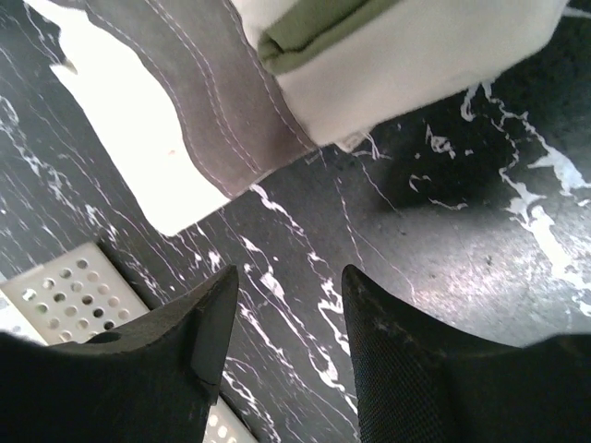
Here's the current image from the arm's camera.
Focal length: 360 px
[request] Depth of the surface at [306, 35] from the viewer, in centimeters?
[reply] 11.3 cm
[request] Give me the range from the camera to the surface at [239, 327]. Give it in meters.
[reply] 0.274 m
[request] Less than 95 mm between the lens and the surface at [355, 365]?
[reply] No
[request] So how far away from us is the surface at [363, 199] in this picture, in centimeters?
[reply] 15.7 cm
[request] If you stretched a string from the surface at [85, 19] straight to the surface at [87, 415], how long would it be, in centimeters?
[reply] 19.0 cm
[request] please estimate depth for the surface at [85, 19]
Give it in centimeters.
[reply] 17.1 cm
